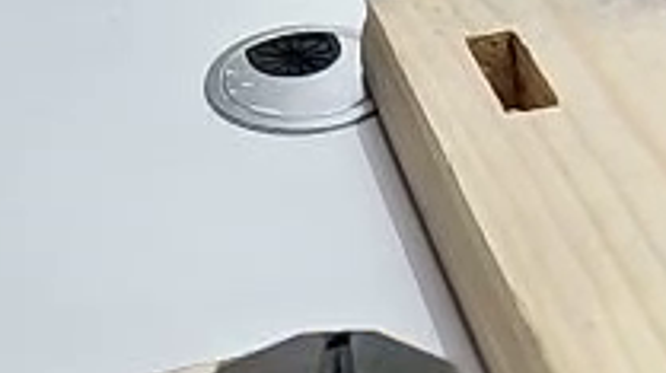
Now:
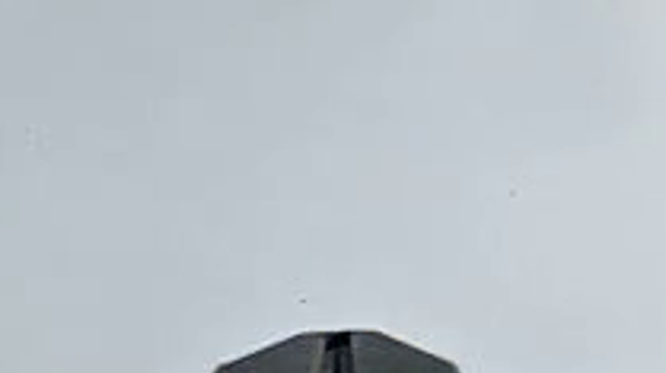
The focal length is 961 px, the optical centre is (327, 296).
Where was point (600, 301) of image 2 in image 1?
[22, 324]
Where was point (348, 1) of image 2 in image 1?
out of view
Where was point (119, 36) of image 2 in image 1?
out of view
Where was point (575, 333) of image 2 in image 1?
out of view
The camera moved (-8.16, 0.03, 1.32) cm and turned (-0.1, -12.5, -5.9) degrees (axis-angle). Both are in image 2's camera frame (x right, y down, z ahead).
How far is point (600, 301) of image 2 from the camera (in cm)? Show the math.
In image 1: (22, 324)
Lens distortion: small
With the camera's turn undone = (22, 324) rotated by (0.1, 12.5, 5.9) degrees = (240, 302)
Shift in x = 240 − 600 = -360 px
Pixels from centre = 240 − 327 = -87 px
Depth = (focal length × move right − pixels from centre × move ahead) / shift = (961 × (-8.16) − (-87) × 1.32) / (-360) = (-7841.76 − (-114.84)) / (-360) = -7726.92 / (-360) = 21.5 cm
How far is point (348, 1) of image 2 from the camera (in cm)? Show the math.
In image 1: out of view, so can't triangulate
Estimated depth ≈ 34.5 cm
